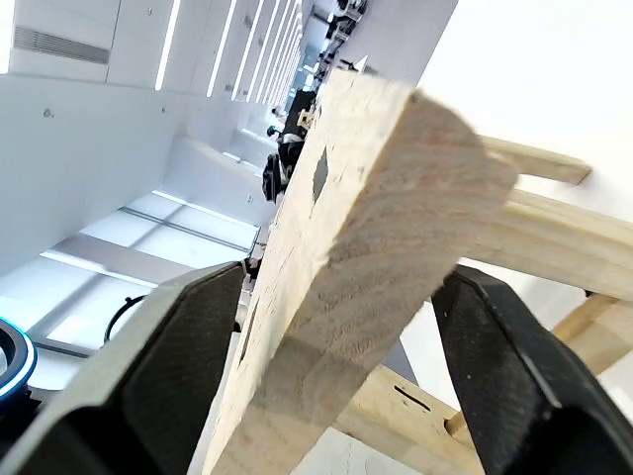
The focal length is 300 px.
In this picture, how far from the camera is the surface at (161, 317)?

around 6.1 centimeters

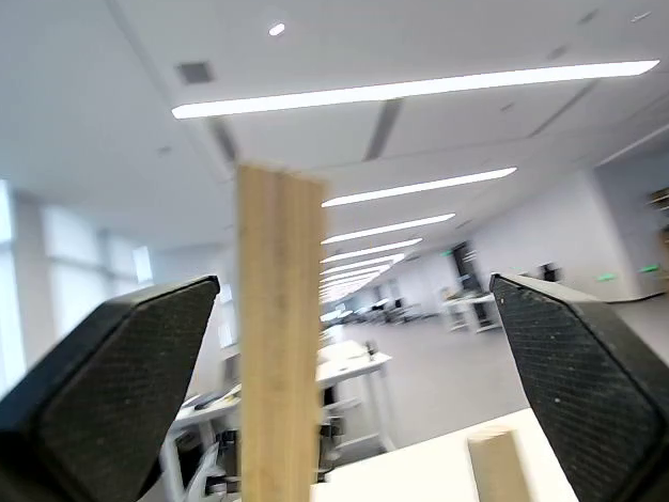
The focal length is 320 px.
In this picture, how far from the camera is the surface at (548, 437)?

around 7.0 centimeters

